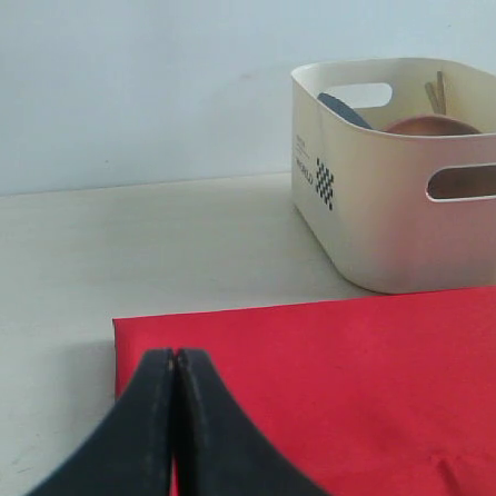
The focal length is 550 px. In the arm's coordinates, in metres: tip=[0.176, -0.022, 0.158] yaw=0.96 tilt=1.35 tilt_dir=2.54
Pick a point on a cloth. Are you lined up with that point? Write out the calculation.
Cloth: at (353, 377)
Spot straight below the gripper: below the picture
Error right in the picture ~ 0.107 m
Error up in the picture ~ 0.175 m
Picture right, in the arm's axes = (cos(yaw), sin(yaw)) = (cos(0.96), sin(0.96)) = (0.574, 0.819)
Picture up, in the arm's axes = (-sin(yaw), cos(yaw)) = (-0.819, 0.574)
Move = error right * picture right + error up * picture up = 0.107 * (0.574, 0.819) + 0.175 * (-0.819, 0.574) = (-0.082, 0.188) m
Target = tip + move = (0.176, -0.022) + (-0.082, 0.188) = (0.094, 0.166) m
Distance to move = sqrt((-0.082)**2 + 0.188**2) = 0.205 m
Lined up (within 0.02 m)? 0.205 >= 0.02, so no
